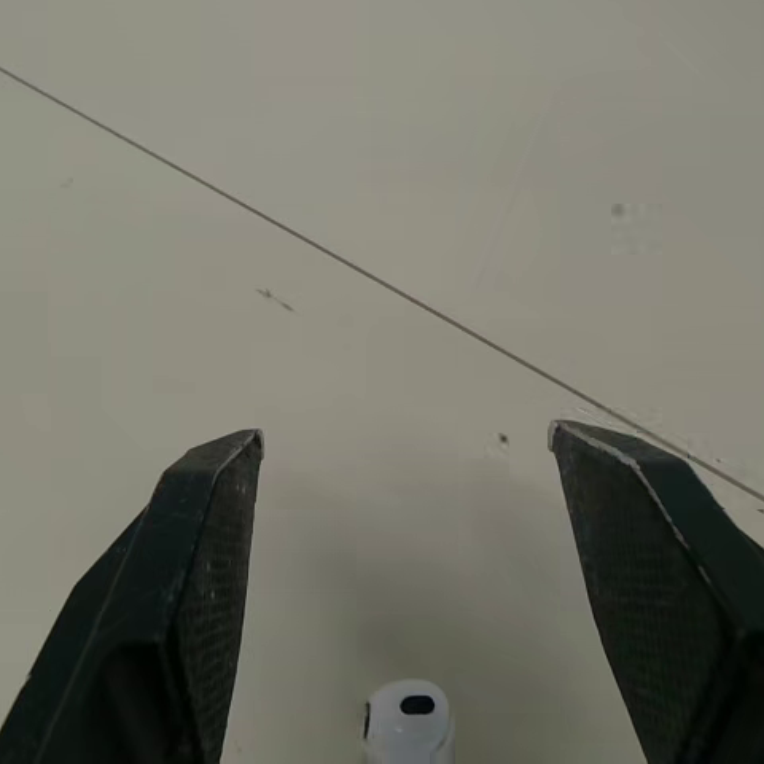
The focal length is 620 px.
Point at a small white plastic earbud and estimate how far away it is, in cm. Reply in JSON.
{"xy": [408, 726], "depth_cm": 10.2}
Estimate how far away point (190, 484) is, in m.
0.074
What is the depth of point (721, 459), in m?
0.144
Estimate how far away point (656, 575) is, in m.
0.069
